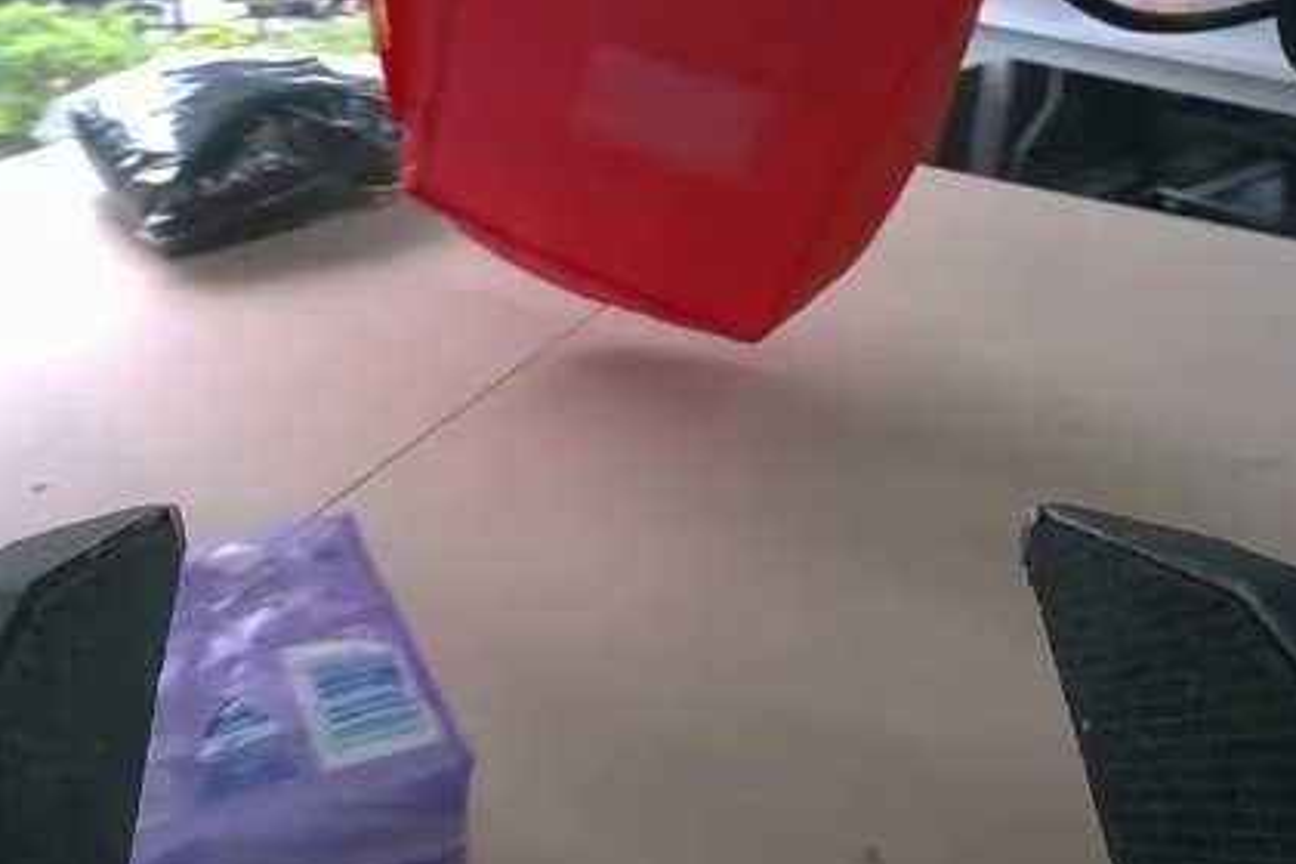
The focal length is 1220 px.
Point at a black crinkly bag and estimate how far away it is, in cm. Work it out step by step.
Location: (239, 146)
Edge pixels: (201, 53), (261, 232)
Size in pixels = √((261 - 201)² + (232 - 53)²) = 189 px
True size ≈ 9.6 cm
Distance from the camera = focal length · true size / size in pixels = 1220 · 9.6 / 189 = 62.0 cm
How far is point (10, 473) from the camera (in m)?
0.419
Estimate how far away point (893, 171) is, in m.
0.382
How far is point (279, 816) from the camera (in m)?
0.223
